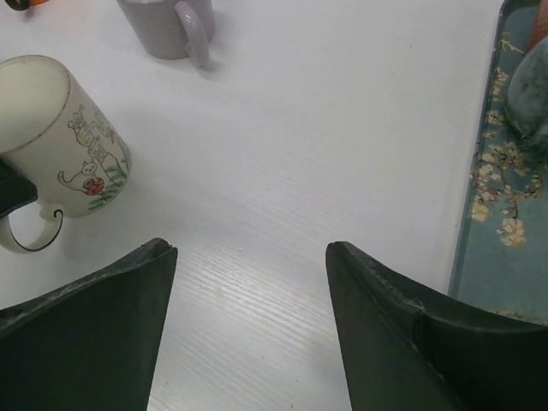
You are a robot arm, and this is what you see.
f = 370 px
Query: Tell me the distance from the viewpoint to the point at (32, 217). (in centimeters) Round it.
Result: The point at (32, 217) sits 35 cm from the camera.
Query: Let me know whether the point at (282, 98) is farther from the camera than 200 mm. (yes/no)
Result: Yes.
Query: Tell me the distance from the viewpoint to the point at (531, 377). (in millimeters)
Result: The point at (531, 377) has a depth from the camera of 48 mm.
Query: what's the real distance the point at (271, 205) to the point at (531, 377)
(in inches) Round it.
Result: The direct distance between the point at (271, 205) and the point at (531, 377) works out to 12 in.
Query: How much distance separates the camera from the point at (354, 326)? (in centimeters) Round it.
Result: From the viewpoint of this photo, the point at (354, 326) is 11 cm away.
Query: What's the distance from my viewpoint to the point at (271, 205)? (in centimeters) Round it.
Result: In camera coordinates, the point at (271, 205) has a depth of 34 cm.
